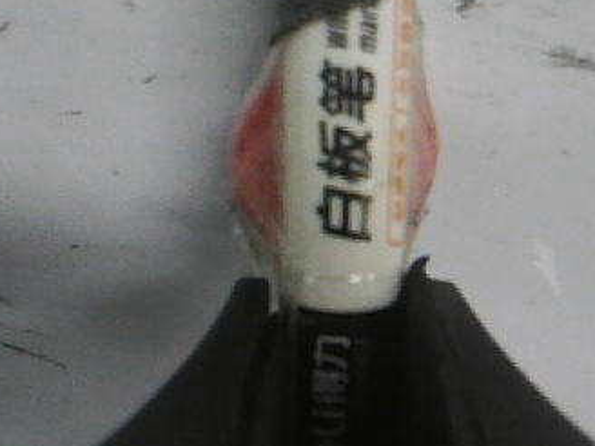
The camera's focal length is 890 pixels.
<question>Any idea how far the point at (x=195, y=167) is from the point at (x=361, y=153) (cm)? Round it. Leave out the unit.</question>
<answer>4</answer>
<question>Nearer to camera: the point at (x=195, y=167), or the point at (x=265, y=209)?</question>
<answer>point at (x=265, y=209)</answer>
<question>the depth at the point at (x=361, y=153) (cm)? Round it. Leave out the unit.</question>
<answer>11</answer>
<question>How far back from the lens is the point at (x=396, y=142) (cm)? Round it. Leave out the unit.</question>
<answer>11</answer>
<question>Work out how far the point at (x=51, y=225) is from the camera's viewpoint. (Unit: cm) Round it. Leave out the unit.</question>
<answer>16</answer>
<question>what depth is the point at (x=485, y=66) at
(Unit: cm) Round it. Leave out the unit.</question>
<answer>13</answer>
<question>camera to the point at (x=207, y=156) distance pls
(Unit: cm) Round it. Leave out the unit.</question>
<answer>14</answer>
